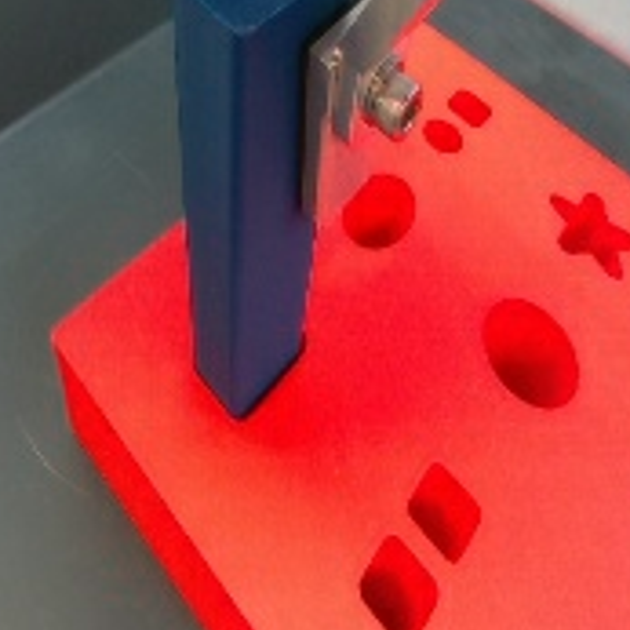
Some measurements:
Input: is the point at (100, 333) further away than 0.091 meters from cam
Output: Yes.
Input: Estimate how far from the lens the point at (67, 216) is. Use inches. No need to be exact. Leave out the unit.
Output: 10
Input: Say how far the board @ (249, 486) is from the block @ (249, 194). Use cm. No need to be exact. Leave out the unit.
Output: 7
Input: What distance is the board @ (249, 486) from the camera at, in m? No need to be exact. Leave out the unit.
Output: 0.17
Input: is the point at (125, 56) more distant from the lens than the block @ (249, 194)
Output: Yes.
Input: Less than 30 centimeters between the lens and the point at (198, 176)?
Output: Yes.
